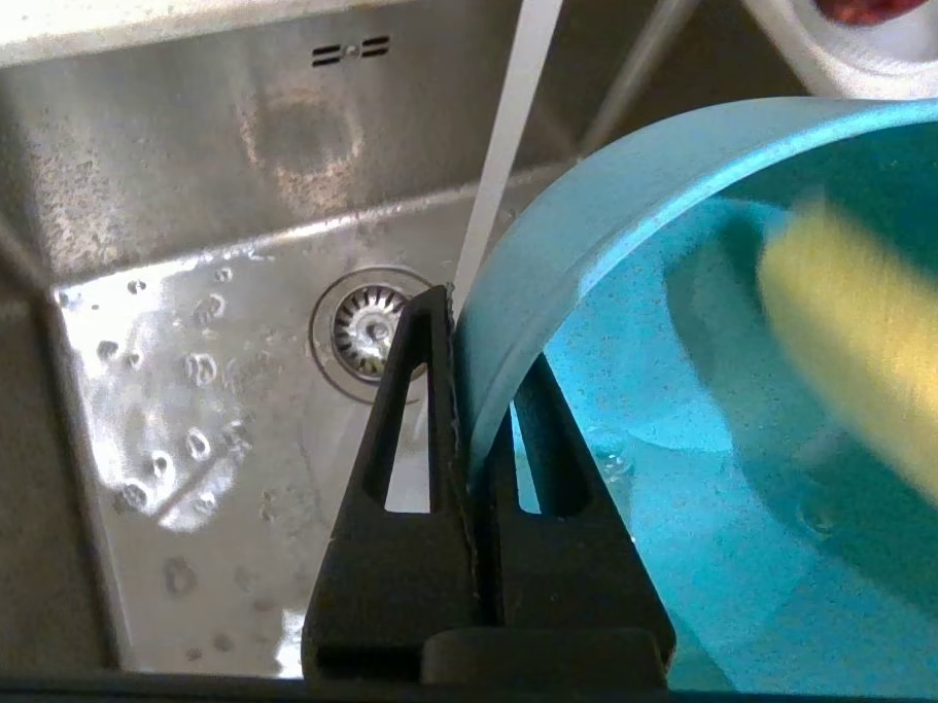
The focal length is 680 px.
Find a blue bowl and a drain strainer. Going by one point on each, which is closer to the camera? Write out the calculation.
Blue bowl: at (834, 593), depth: about 14.8 cm
Drain strainer: at (358, 310), depth: about 52.1 cm
Compare the depths: 14.8 < 52.1
Closer: blue bowl
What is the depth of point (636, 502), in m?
0.165
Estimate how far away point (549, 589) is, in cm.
7.7
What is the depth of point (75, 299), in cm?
49.7
